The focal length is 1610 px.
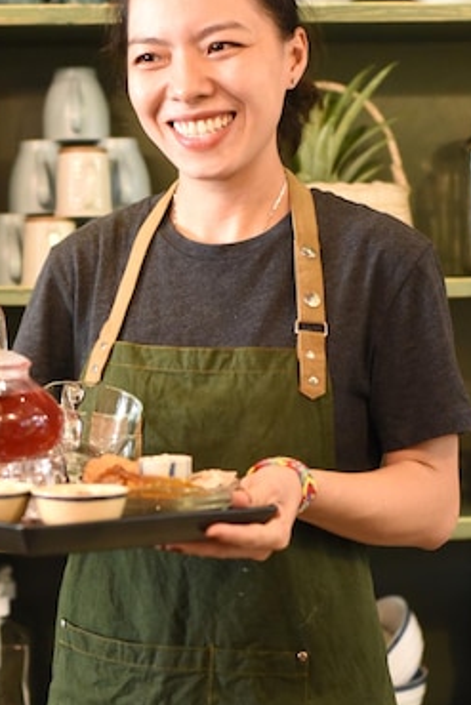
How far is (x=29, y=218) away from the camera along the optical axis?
2.67 metres

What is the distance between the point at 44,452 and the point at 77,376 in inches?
10.9

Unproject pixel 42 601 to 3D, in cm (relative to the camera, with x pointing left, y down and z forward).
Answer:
(34, 44, 289)

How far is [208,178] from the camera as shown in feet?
5.02

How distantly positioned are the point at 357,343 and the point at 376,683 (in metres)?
0.34

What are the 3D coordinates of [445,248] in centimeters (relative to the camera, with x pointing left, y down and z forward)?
(-38, -19, 289)

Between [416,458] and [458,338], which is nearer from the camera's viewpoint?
[416,458]

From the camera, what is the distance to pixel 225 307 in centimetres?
159

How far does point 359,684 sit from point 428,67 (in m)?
1.58

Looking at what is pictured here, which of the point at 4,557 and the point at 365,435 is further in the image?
the point at 4,557

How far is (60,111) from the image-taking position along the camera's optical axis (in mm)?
2695

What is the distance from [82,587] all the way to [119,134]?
4.43ft

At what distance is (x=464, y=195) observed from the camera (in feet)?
9.26

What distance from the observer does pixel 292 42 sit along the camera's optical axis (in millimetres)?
1599

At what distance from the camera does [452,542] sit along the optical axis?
291 cm

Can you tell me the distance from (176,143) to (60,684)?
22.3 inches

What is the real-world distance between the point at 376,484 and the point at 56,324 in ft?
1.28

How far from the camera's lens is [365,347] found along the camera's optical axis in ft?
5.10

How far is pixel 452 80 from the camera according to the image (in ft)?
9.58

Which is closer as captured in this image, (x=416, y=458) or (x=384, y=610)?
(x=416, y=458)

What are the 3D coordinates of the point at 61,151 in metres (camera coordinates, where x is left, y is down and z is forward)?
(0.29, -0.34, 2.67)
